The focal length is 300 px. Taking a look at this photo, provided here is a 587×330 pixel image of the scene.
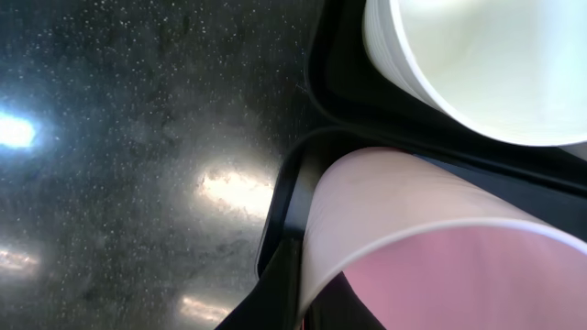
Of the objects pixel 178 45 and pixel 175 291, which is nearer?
pixel 178 45

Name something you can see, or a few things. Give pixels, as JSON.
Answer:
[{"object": "stored white cup", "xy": [477, 63]}, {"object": "pink cup", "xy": [403, 215]}]

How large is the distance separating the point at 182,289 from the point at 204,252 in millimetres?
30

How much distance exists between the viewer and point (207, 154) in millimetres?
160

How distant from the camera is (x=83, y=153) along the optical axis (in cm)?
16.3

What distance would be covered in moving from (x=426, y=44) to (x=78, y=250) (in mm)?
223

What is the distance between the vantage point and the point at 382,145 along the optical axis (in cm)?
15.2

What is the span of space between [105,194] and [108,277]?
0.054 meters

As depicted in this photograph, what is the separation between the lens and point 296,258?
0.275 feet

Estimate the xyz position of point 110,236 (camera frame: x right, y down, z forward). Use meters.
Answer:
(-0.104, 0.041, 0.174)

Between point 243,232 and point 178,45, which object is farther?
point 243,232

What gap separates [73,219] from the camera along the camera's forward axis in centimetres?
17.3

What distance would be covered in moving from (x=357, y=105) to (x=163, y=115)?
0.100 m

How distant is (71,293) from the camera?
18.5 cm

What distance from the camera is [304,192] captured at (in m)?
0.161

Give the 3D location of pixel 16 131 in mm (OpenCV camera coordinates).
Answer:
(-148, -19, 161)

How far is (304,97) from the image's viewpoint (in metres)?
0.150
